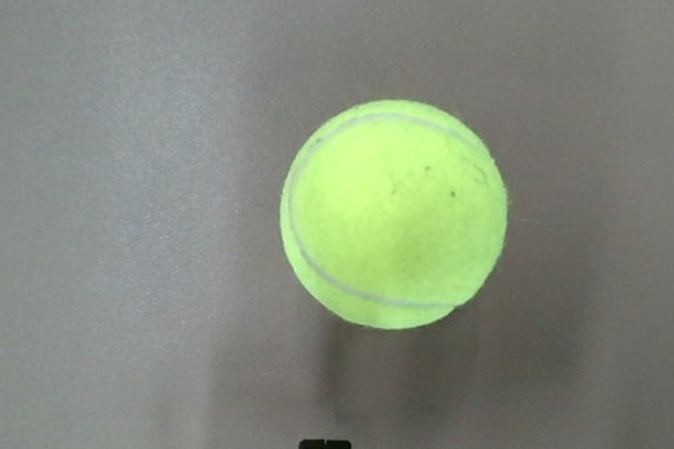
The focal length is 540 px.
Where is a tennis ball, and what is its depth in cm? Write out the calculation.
Location: (395, 206)
Edges: (393, 100), (393, 328)
Size in pixels = 328 - 100 = 228 px
True size ≈ 5.9 cm
Distance from the camera = focal length × true size / size in pixels = 540 × 5.9 / 228 = 14.0 cm
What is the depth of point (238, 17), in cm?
17.4
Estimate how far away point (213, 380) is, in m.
0.184
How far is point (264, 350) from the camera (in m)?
0.185
